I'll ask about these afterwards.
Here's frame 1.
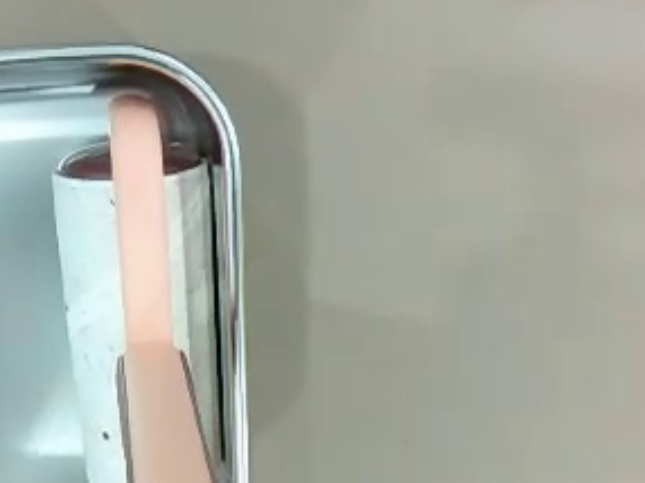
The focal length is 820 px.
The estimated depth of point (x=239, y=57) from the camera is 249 mm.
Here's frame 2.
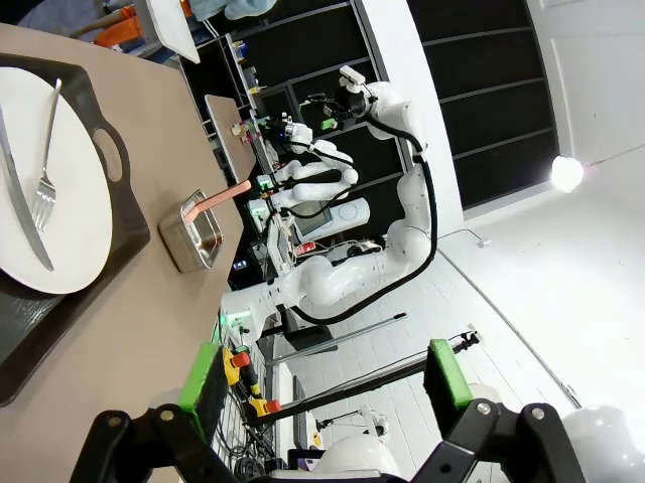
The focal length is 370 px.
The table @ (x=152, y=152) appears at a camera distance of 666 mm.
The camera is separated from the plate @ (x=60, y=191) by 333 mm.
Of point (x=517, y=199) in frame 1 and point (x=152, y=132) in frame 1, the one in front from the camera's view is point (x=152, y=132) in frame 1.
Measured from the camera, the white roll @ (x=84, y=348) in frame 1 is 221 mm away.
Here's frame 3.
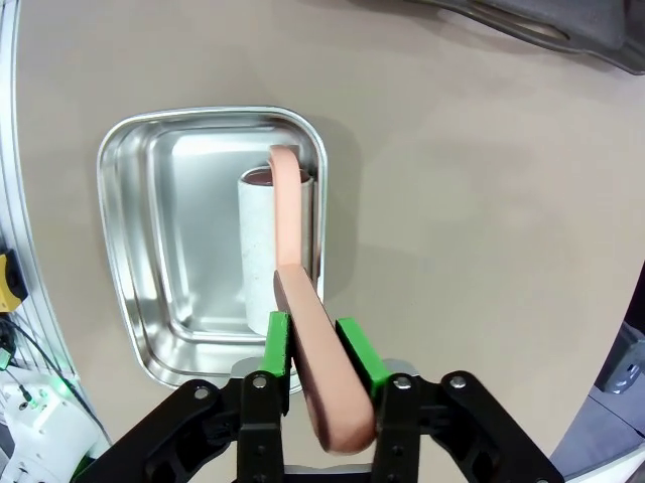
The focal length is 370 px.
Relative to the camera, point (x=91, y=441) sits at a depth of 517 mm.
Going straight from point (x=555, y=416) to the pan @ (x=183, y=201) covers 472 mm.
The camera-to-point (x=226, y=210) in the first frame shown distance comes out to 203 mm.
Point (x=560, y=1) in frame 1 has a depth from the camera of 263 mm.
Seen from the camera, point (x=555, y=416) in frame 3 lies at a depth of 358 mm.
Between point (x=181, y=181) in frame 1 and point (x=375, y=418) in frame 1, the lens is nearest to point (x=181, y=181) in frame 1.
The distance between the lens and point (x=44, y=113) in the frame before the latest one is 313 mm.
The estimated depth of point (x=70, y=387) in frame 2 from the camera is 274 mm.
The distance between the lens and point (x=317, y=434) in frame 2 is 1598 mm.
